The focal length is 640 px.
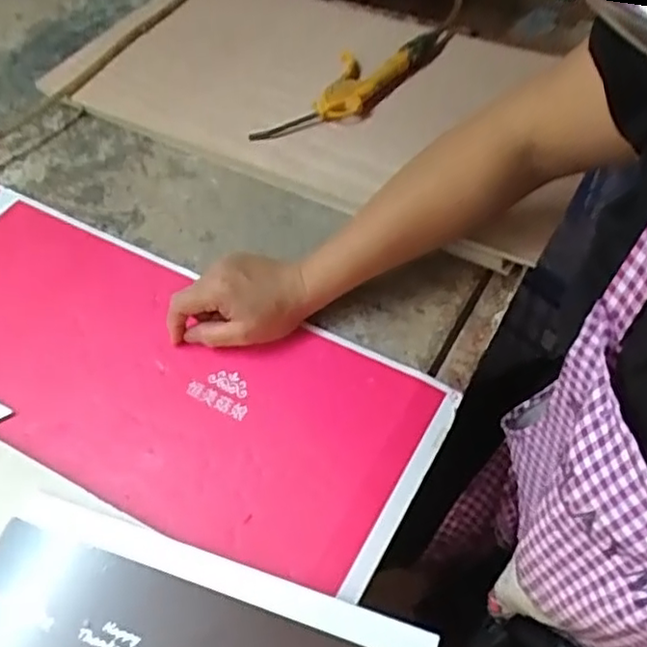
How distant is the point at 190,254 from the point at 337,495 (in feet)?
1.038

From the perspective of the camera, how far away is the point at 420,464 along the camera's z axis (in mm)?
480

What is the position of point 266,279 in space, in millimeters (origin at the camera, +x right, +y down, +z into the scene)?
(-48, -37, 538)

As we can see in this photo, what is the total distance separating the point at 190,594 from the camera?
0.426m

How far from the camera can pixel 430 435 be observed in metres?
0.496

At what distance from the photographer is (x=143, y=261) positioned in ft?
2.166

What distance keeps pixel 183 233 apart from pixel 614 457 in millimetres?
506

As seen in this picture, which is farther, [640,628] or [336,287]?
[336,287]

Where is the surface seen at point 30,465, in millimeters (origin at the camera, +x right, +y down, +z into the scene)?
(-221, 107, 481)

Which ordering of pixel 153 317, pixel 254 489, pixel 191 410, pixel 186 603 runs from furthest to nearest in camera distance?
pixel 153 317 → pixel 191 410 → pixel 254 489 → pixel 186 603

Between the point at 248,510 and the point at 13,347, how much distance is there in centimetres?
28.0

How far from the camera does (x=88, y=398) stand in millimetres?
555

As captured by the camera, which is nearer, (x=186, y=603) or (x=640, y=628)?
(x=640, y=628)

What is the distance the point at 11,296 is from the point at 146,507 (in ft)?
0.978

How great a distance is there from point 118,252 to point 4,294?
0.119 metres

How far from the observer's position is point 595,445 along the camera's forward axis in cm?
32.2

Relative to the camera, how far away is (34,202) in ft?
2.466

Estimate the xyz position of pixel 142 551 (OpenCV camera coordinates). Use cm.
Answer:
(-12.7, 15.9, 44.5)

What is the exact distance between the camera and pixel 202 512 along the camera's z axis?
474 millimetres

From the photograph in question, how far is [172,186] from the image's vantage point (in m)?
0.754

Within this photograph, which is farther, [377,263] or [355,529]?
[377,263]

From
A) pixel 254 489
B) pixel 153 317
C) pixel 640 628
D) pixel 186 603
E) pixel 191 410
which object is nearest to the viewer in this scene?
pixel 640 628

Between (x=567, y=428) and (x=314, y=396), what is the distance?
0.210m
